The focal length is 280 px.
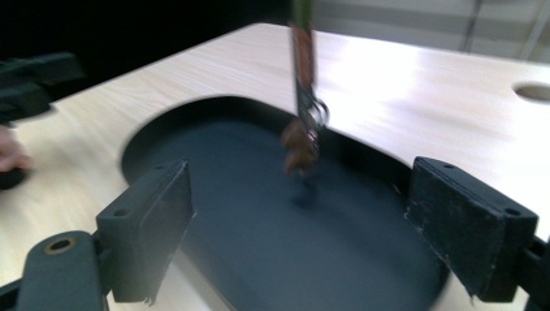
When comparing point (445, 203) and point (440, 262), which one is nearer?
point (445, 203)

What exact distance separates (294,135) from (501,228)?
16.8cm

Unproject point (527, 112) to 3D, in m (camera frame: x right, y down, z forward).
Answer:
(0.263, -0.045, 0.292)

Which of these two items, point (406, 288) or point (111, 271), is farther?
point (406, 288)

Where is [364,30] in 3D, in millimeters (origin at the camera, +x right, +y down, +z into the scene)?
(474, -661, 1487)

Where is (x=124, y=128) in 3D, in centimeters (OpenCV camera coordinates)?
(-18.9, -3.4, 35.3)

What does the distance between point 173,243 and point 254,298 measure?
4.39 inches

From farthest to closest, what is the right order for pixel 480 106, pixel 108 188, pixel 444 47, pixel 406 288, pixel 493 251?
pixel 444 47 → pixel 480 106 → pixel 108 188 → pixel 406 288 → pixel 493 251

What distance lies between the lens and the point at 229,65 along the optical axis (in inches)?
18.70

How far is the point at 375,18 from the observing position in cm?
142.0

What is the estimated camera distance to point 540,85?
32.8 centimetres

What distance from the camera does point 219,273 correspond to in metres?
0.189

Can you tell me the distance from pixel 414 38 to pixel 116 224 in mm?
1556

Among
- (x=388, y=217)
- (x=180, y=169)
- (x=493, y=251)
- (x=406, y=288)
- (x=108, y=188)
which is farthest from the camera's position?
(x=108, y=188)

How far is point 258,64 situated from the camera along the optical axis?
468 mm

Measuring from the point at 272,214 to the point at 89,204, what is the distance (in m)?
0.169

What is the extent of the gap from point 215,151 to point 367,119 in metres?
0.170

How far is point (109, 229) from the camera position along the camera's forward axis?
62 mm

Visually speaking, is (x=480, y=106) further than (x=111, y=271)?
Yes

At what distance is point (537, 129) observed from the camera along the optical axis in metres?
0.271

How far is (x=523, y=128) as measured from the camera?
0.274m

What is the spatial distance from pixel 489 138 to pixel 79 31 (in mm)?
863

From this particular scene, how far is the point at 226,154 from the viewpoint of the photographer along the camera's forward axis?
0.289 m
